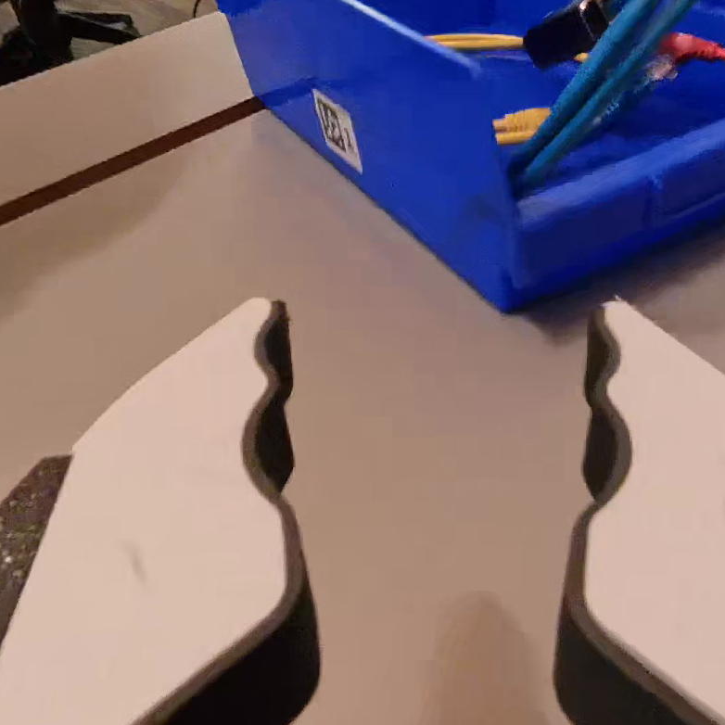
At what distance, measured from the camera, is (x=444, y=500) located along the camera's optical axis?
0.762 feet

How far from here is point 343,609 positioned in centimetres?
21.0

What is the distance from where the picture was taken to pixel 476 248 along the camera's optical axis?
11.04 inches

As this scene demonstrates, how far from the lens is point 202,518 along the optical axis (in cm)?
8.4

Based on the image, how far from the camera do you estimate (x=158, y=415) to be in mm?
100

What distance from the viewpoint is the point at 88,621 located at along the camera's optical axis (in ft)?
0.241

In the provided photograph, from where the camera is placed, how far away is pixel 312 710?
19.2 cm

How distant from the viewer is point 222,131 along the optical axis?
0.443 m

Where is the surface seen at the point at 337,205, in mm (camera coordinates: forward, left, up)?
(370, 9, 77)

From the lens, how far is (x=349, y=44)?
293 millimetres
